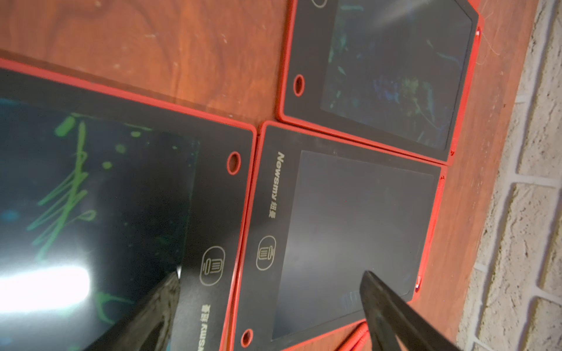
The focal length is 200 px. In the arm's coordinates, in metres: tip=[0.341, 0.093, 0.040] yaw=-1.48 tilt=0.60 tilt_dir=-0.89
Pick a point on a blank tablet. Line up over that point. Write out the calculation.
Blank tablet: at (350, 227)
Spot straight below the gripper: (254, 259)
Error right in the picture ~ 0.083 m
Error up in the picture ~ 0.001 m
Picture right, in the arm's axes = (cos(yaw), sin(yaw)) = (cos(-1.48), sin(-1.48)) = (0.091, -0.996)
Picture up, in the arm's axes = (-sin(yaw), cos(yaw)) = (0.996, 0.091)
Move = error right * picture right + error up * picture up = 0.083 * (0.091, -0.996) + 0.001 * (0.996, 0.091) = (0.009, -0.083) m
New position = tip + move = (0.341, 0.093) + (0.009, -0.083) = (0.350, 0.010) m
Length of the move = sqrt(0.009**2 + (-0.083)**2) = 0.083 m
Lined up already (within 0.02 m)? 0.083 >= 0.02, so no
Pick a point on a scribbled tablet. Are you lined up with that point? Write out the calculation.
Scribbled tablet: at (106, 182)
Spot straight below the gripper: (254, 259)
Error right in the picture ~ -0.064 m
Error up in the picture ~ 0.048 m
Picture right, in the arm's axes = (cos(yaw), sin(yaw)) = (cos(-1.48), sin(-1.48)) = (0.091, -0.996)
Picture up, in the arm's axes = (-sin(yaw), cos(yaw)) = (0.996, 0.091)
Move = error right * picture right + error up * picture up = -0.064 * (0.091, -0.996) + 0.048 * (0.996, 0.091) = (0.042, 0.068) m
New position = tip + move = (0.341, 0.093) + (0.042, 0.068) = (0.383, 0.161) m
Length of the move = sqrt(0.042**2 + 0.068**2) = 0.080 m
Lined up (within 0.02 m)? 0.080 >= 0.02, so no
